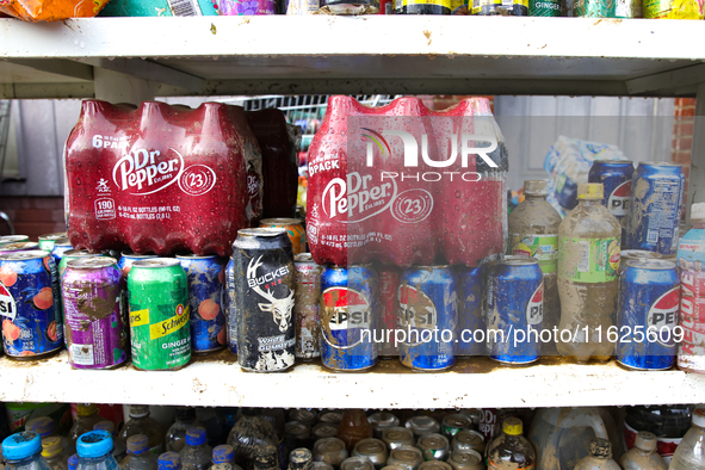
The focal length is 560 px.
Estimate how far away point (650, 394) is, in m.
0.60
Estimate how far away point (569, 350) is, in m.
0.66
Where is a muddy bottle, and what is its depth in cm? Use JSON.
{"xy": [587, 276], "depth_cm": 63.4}
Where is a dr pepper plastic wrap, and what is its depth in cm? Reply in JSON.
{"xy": [161, 177], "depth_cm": 65.1}
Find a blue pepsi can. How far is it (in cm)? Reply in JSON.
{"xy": [648, 315], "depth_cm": 61.0}
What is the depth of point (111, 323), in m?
0.62
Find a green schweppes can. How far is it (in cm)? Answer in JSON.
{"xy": [159, 314], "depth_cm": 60.6}
